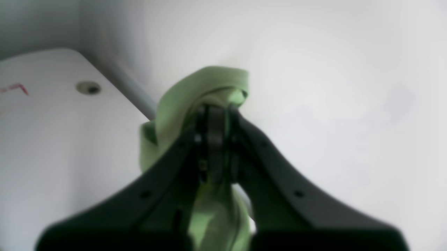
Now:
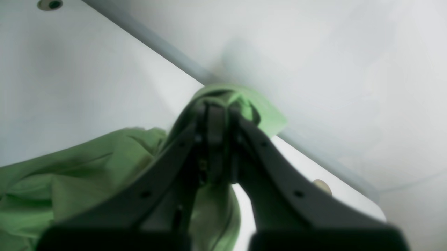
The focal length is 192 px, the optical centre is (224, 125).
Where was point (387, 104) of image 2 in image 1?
hidden
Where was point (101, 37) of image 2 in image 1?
[124, 120]
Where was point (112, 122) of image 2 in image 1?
hidden
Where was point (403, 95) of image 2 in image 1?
[373, 212]
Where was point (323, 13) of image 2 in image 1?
[305, 138]
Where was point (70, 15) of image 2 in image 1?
[102, 99]
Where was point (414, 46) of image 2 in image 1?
[376, 177]
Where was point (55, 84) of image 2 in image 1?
[76, 163]
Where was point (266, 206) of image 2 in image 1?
on the gripper
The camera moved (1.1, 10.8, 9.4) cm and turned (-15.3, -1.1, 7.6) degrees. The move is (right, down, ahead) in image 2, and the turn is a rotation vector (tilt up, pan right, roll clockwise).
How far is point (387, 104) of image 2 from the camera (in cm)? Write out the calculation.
Same point in image 1: hidden, so can't triangulate
Depth by eye: about 46.1 cm
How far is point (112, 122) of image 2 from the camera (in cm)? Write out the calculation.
Same point in image 1: hidden, so can't triangulate
Depth by eye: about 43.1 cm
